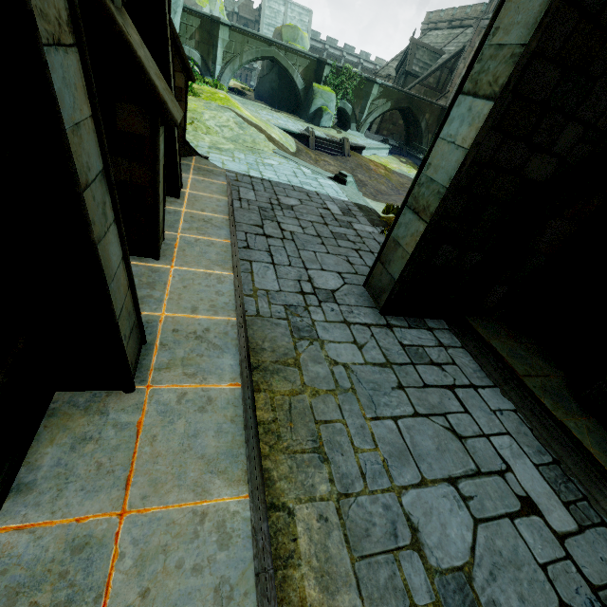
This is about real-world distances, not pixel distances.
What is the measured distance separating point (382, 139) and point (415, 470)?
37.5m

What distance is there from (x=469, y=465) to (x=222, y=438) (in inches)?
120

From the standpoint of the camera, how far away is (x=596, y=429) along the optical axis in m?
4.49

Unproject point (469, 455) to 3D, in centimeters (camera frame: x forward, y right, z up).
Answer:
(388, 211, -194)

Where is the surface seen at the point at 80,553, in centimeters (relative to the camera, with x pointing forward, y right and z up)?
(202, -149, -166)

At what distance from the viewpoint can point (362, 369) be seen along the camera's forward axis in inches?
181

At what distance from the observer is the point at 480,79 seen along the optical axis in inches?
164

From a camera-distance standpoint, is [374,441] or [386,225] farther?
[386,225]

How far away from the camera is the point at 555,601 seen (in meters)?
2.86

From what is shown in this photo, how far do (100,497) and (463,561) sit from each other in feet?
10.8

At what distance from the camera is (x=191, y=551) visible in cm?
219

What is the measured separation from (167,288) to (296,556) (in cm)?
348

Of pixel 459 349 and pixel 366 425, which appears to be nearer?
pixel 366 425

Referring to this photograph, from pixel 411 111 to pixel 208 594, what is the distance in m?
39.1

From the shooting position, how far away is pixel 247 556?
225 centimetres

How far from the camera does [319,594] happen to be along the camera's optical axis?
243 centimetres

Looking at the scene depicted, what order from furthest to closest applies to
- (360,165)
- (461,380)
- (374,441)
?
(360,165)
(461,380)
(374,441)

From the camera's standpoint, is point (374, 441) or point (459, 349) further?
point (459, 349)

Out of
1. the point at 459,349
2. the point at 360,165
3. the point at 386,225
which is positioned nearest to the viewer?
the point at 459,349

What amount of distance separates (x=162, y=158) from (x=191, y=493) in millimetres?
4232

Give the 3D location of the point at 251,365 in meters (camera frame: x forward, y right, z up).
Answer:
(4.04, -0.69, -0.83)

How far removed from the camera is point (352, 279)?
6707 mm

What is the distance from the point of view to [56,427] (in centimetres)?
256
